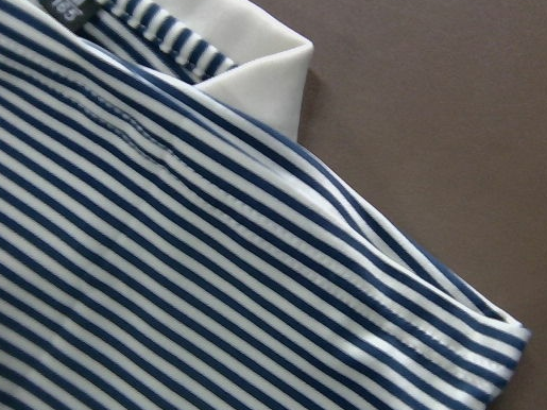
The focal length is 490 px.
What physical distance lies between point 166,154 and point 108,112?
0.94 inches

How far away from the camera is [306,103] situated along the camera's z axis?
16.8 cm

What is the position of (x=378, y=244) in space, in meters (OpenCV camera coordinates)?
(0.035, 0.013, 0.161)

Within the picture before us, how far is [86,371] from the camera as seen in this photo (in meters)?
0.155

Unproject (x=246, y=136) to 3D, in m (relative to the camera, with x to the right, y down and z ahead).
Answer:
(-0.009, -0.022, 0.159)

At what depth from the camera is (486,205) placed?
0.165m

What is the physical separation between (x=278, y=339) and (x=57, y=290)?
0.073 metres

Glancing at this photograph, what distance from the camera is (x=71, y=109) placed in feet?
0.546

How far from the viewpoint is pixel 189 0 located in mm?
167

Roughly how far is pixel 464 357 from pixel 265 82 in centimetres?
11.0

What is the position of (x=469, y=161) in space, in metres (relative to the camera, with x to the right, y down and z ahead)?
(0.067, -0.015, 0.167)

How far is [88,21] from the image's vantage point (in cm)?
17.1

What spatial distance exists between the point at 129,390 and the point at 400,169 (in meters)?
0.114

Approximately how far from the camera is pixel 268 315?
15.8 centimetres

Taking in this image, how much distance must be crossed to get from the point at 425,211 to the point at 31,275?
131 millimetres

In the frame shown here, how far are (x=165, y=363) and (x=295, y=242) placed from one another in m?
0.057

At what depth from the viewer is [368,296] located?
0.157m

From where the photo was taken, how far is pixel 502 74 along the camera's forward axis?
0.557 ft
